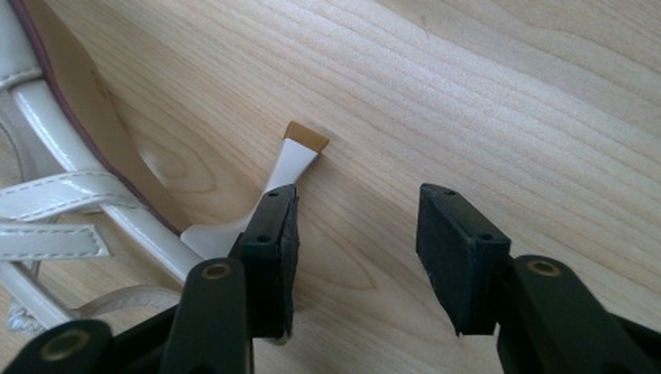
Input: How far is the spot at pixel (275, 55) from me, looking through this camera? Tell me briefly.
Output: Approximately 5.6 inches.
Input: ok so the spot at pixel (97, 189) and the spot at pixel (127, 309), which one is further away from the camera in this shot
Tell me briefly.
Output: the spot at pixel (127, 309)
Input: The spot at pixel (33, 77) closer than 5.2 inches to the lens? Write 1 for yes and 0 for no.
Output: 1
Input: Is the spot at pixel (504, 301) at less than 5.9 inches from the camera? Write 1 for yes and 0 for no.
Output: 1
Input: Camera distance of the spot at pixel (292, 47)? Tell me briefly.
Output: 5.5 inches from the camera.
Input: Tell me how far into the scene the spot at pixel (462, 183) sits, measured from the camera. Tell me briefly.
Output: Looks like 5.3 inches.
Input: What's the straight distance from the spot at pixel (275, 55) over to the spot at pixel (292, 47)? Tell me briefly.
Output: Somewhere around 0.3 inches.
